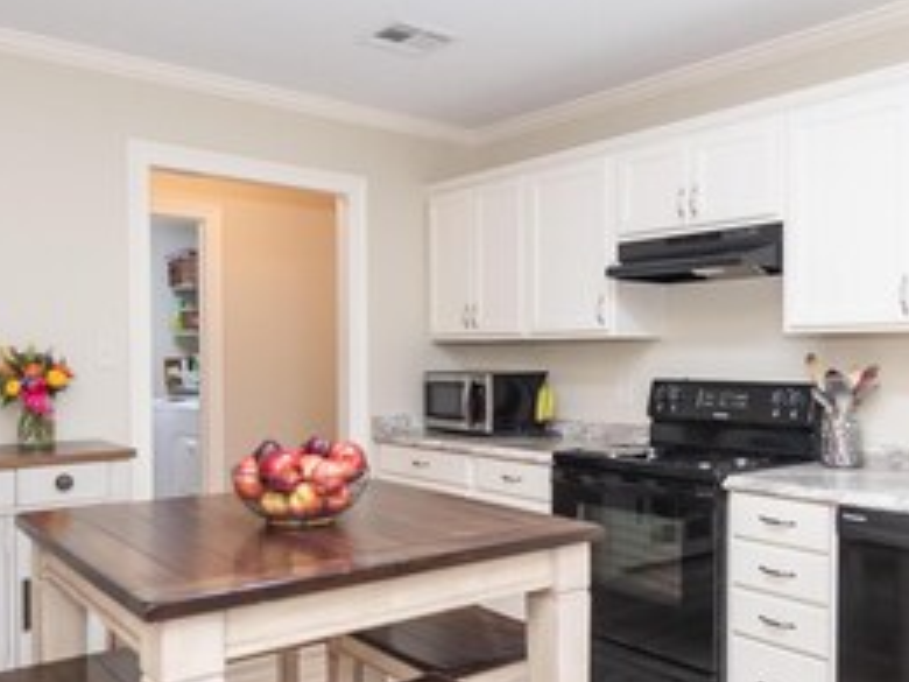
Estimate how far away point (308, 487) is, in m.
1.839
